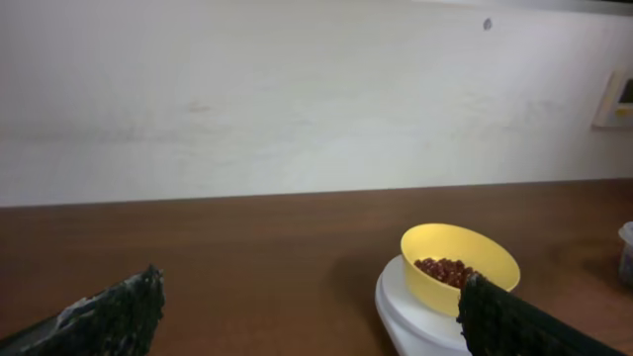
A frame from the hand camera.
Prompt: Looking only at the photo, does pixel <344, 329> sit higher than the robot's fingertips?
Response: No

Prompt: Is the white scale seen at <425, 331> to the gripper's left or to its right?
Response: Right

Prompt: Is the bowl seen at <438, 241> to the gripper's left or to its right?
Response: Right

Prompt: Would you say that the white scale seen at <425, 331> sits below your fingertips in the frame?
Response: Yes

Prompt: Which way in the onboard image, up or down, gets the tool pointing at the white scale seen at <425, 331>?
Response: Down

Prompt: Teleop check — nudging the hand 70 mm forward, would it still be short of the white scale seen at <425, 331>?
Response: Yes

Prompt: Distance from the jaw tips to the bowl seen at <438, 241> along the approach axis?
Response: 251 mm

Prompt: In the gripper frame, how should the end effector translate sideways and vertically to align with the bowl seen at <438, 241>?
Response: 150 mm to the right / 172 mm down

